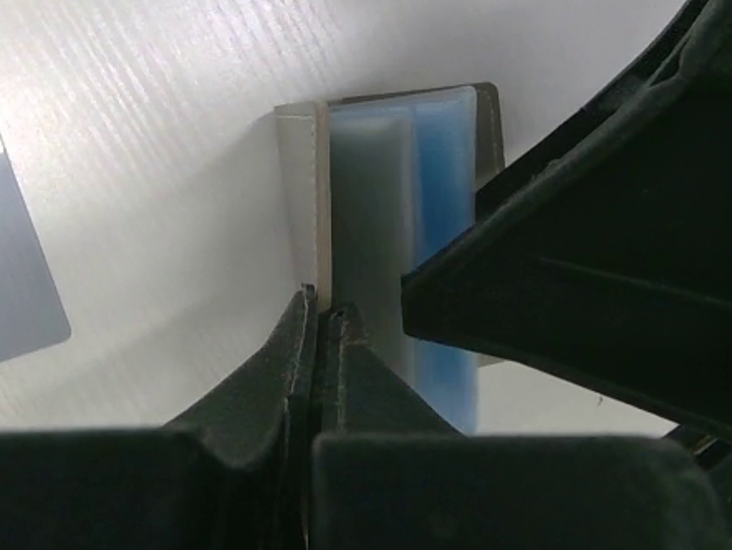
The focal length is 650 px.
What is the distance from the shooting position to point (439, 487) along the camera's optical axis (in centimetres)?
3.3

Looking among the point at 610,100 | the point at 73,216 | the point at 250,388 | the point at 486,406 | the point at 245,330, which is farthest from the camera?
the point at 486,406

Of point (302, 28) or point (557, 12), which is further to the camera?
point (557, 12)

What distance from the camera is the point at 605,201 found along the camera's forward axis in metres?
0.12

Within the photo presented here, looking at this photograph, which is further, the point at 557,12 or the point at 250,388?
the point at 557,12

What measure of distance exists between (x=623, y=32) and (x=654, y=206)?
6.75 inches

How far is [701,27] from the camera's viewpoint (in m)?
0.09

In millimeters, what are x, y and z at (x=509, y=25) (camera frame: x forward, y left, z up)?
(235, -53, 92)

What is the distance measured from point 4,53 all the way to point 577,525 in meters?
0.20

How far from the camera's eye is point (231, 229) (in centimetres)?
21.5

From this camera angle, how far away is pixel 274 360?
0.10 m

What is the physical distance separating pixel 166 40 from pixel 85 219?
0.06 meters

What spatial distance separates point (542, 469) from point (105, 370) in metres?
0.20

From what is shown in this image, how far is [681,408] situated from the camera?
0.12m

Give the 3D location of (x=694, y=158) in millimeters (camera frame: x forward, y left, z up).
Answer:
(106, -54, 19)

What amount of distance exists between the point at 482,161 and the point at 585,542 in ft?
0.70

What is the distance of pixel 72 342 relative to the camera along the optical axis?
20.5 cm

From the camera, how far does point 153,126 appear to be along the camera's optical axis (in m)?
0.20

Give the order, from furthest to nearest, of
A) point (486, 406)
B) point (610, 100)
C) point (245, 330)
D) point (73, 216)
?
point (486, 406), point (245, 330), point (73, 216), point (610, 100)

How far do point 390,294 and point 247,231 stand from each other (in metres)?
0.06

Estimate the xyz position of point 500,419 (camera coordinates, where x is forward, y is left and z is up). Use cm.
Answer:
(26.5, -5.4, -5.8)

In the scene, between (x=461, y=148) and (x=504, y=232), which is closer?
(x=504, y=232)

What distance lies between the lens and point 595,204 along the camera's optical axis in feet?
0.38
